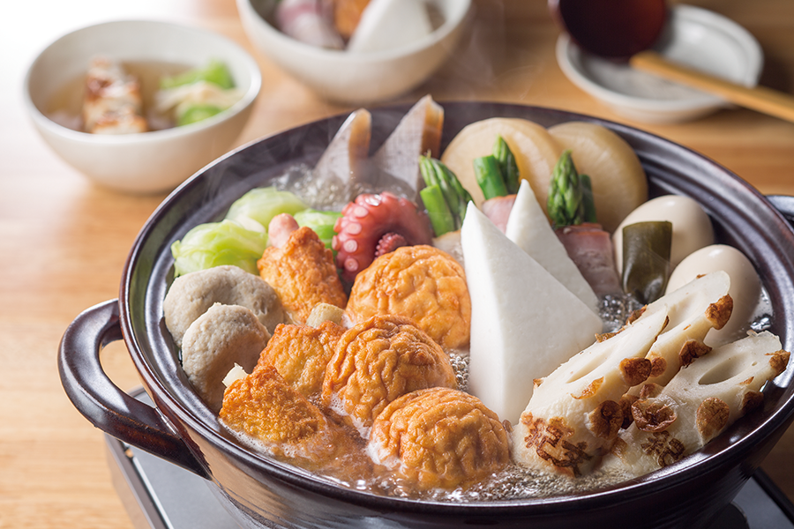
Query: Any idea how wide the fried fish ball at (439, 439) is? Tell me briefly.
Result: The breadth of the fried fish ball at (439, 439) is about 4.9 centimeters.
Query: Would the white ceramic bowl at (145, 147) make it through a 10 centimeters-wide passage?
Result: no
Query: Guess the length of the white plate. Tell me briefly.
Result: From one end to the other, the white plate is roughly 13.1 centimeters.
